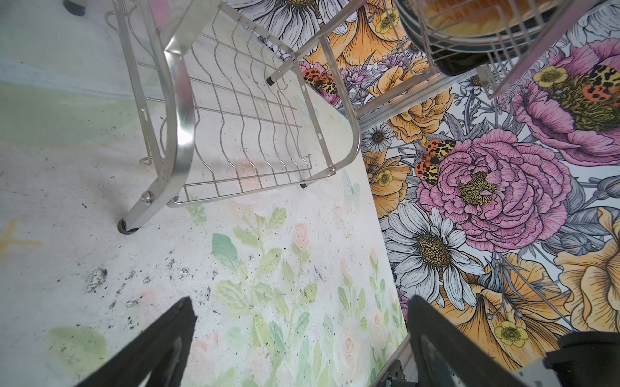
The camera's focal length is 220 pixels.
less depth (point (44, 56) vs point (181, 69)): point (181, 69)
camera depth of point (327, 213): 50.8 cm
point (206, 209) vs point (123, 309) farther: point (206, 209)
